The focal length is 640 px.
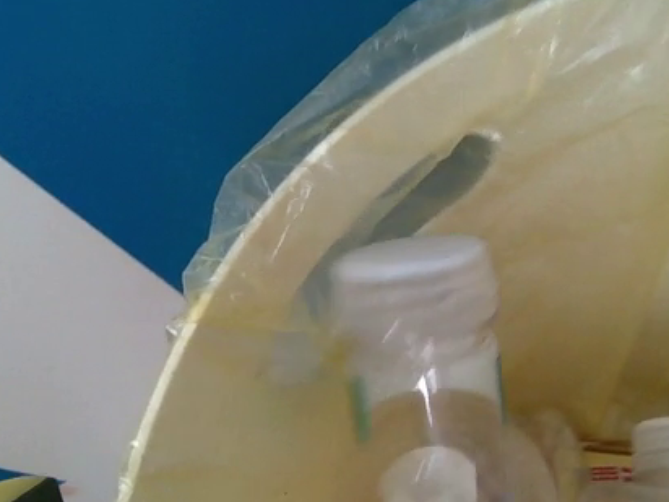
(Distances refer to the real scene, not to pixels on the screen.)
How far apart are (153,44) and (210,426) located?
0.090m

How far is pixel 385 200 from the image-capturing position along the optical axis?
16.3 cm

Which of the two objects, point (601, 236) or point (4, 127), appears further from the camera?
point (601, 236)

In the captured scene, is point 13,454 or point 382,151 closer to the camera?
point 382,151

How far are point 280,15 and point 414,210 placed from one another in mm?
61

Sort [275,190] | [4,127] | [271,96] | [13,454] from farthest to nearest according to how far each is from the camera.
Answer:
[13,454] > [271,96] > [4,127] > [275,190]

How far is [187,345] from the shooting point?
0.423ft

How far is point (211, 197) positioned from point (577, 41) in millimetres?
115

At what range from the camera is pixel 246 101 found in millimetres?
178

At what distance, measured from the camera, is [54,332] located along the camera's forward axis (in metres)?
0.226

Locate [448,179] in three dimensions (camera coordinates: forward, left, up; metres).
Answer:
(0.172, -0.031, 0.019)

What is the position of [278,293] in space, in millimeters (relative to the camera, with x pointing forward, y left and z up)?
(153, 13, -10)

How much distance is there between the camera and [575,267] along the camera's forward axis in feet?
0.739

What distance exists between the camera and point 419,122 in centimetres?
15.3

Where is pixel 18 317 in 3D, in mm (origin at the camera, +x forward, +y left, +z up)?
(213, 103, -22)

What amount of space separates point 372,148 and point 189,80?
5.2cm

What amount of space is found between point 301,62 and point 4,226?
94 millimetres

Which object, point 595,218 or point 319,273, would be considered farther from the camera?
point 595,218

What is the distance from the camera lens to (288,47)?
17.0 cm

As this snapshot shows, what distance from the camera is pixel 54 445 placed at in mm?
287

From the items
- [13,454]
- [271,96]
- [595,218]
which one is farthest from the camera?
[13,454]

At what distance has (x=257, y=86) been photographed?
0.176 meters

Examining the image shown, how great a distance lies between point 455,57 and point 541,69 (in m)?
0.024
